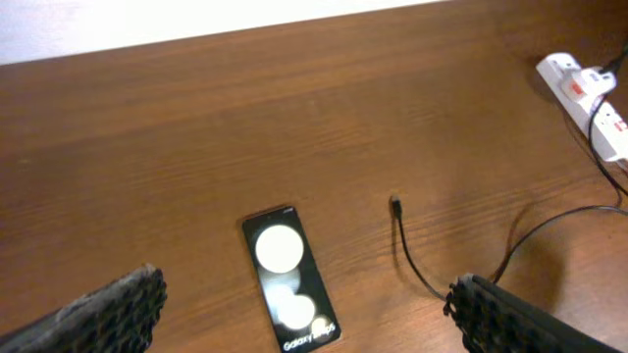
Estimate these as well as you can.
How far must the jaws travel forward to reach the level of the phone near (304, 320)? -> 18.1 centimeters
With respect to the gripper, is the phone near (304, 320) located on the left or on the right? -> left
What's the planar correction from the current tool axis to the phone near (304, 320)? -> left 1.1 centimeters and down 23.2 centimeters
